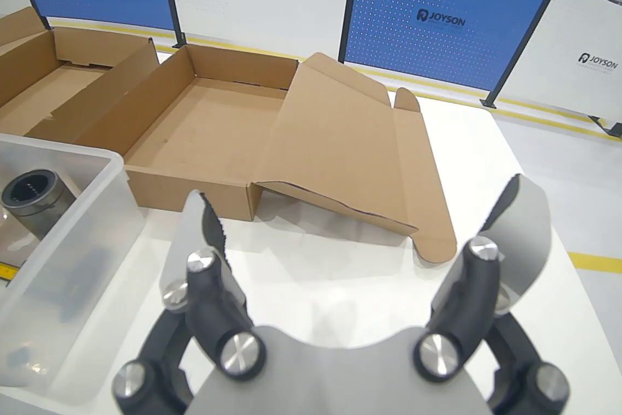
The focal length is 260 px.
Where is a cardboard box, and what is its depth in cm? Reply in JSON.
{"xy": [215, 122], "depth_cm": 42.8}
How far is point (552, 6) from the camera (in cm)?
184.4
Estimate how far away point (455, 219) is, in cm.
36.5
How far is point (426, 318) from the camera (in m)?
0.268
